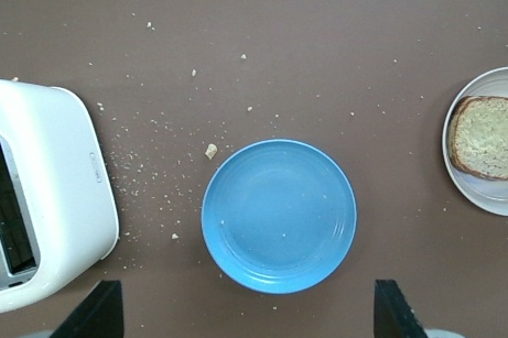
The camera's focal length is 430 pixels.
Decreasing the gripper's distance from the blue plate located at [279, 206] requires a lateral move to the right.
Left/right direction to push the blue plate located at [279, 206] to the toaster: left.
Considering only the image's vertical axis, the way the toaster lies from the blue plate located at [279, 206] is up.
